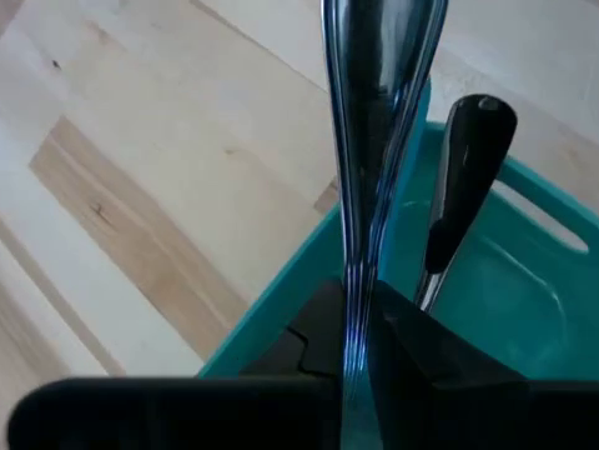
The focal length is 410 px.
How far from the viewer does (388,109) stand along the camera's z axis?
0.255 feet

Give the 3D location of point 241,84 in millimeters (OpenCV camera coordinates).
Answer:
(-28, -69, 202)

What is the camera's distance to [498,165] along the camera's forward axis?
97mm

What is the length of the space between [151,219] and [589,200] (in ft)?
0.643

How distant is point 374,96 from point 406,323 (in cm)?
4.3

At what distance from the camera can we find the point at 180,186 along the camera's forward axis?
0.208m

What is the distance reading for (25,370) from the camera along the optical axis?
0.230 metres

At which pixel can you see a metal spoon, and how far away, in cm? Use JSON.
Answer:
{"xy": [371, 139], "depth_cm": 7.9}

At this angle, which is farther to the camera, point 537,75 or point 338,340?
point 537,75

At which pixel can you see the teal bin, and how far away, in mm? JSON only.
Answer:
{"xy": [543, 288], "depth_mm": 148}

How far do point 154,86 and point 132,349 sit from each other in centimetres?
13.6

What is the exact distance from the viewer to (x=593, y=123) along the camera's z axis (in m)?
0.150

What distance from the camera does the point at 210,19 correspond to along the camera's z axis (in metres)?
0.211

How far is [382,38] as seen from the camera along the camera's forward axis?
74 millimetres

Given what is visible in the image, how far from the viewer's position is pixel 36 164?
0.241 meters

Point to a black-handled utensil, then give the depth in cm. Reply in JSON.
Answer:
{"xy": [458, 176], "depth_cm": 9.8}

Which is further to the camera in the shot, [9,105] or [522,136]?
[9,105]

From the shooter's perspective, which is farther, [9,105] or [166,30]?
[9,105]

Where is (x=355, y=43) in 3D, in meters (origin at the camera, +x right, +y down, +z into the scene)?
(0.010, -0.034, 0.075)

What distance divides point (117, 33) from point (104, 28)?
0.011m
